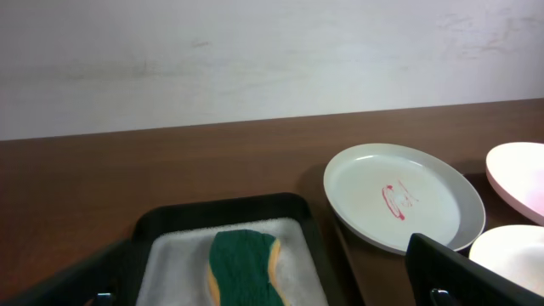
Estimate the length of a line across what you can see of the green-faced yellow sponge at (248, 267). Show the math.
True size ~ 6.4 cm
Edge pixels: (208, 267), (274, 267)
Size in pixels = 274 - 208 = 66 px
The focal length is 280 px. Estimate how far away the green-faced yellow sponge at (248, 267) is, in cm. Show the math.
Distance from the camera = focal length * true size / size in pixels = 280 * 6.4 / 66 = 27.2 cm
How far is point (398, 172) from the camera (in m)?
0.40
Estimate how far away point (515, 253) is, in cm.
28.4
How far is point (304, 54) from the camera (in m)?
0.58
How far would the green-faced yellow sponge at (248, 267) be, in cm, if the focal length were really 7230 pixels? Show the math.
Distance from the camera = focal length * true size / size in pixels = 7230 * 6.4 / 66 = 701.1 cm
